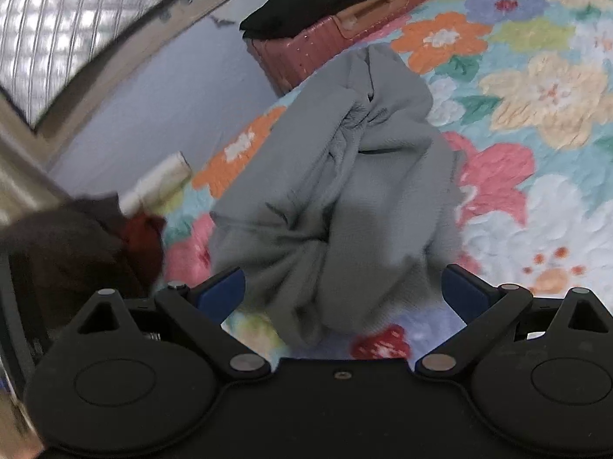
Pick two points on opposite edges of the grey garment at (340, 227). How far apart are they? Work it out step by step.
Physical size: about 22.7 cm
Edge pixels: (266, 313), (429, 124)
Apparent size = sqrt((429 - 266)^2 + (313 - 124)^2) = 250 px
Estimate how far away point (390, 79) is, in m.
0.36
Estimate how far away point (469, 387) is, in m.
0.05
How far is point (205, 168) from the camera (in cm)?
51.2
